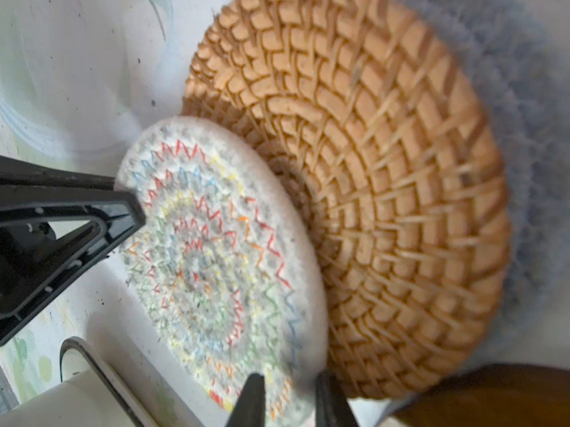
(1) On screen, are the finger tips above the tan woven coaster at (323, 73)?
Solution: No.
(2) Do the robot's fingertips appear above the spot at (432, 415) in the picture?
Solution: Yes.
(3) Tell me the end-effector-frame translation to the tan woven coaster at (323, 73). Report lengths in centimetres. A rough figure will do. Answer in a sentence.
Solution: The TCP reaches the tan woven coaster after a tool-frame translation of 1 centimetre right, 7 centimetres up and 2 centimetres forward.
